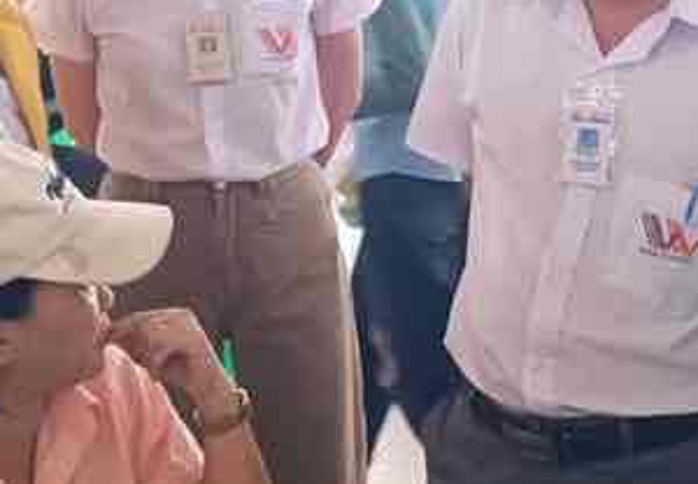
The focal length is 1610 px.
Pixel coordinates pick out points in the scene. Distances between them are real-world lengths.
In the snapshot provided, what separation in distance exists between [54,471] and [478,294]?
56 centimetres

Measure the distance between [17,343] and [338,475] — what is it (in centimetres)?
132

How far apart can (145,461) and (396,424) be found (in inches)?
86.1

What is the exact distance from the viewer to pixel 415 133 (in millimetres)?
2125

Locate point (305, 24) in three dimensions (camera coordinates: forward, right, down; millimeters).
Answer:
(2816, -74, -378)

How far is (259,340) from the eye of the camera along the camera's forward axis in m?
2.81

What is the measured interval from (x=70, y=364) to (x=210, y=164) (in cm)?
104

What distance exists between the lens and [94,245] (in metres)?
1.66

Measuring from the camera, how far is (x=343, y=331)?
114 inches

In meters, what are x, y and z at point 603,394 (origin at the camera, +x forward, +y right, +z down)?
(1.89, 0.30, 0.18)

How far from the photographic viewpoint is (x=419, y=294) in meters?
3.19

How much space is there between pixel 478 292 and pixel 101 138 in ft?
3.36

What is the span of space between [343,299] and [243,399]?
1009 mm

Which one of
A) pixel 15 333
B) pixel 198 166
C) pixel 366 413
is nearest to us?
pixel 15 333

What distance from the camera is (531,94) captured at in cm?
191

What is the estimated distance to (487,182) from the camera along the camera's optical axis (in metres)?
2.00

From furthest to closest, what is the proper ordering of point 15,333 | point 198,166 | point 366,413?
point 366,413
point 198,166
point 15,333

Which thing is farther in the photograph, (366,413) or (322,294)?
(366,413)

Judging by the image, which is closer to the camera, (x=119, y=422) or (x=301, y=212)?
(x=119, y=422)

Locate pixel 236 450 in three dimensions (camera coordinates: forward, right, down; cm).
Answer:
(187, -13, 24)

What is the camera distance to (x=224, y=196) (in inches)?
107

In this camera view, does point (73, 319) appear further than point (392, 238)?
No

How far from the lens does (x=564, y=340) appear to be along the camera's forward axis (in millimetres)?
1896
